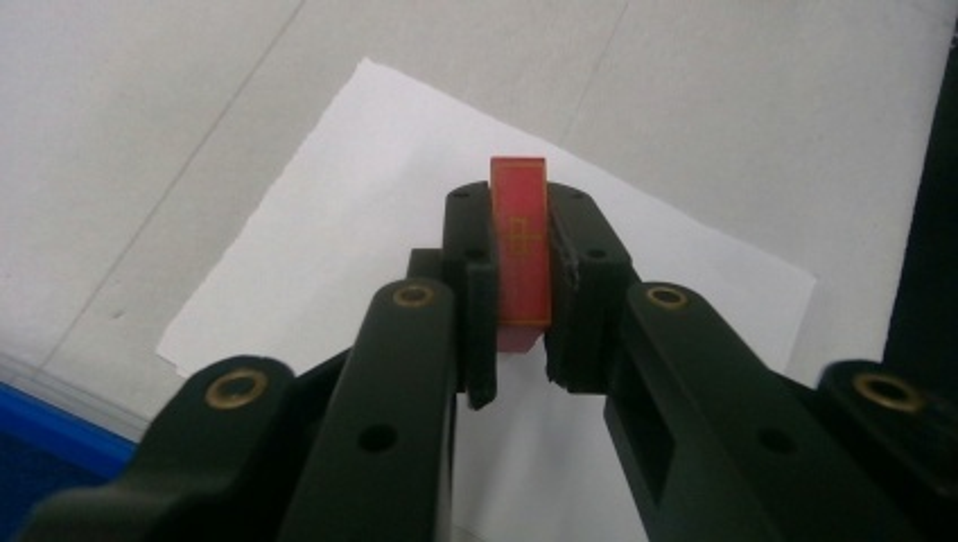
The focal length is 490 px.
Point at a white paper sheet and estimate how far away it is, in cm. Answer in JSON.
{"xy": [401, 143], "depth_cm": 14.2}
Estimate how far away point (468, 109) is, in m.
0.147
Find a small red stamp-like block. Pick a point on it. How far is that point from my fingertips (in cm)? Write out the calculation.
Where the fingertips would meet: at (500, 249), depth ≈ 10.8 cm
Small red stamp-like block: at (520, 206), depth ≈ 10.6 cm
Ahead = object depth − fingertip depth = 10.6 − 10.8 = -0.2 cm
Right of the fingertips ≈ 0.4 cm
Down from the fingertips ≈ -0.9 cm
Distance = √(ahead² + right² + down²) = √((-0.2)² + 0.4² + (-0.9)²) = 1.0 cm
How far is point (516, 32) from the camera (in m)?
0.155
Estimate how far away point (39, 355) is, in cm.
12.0
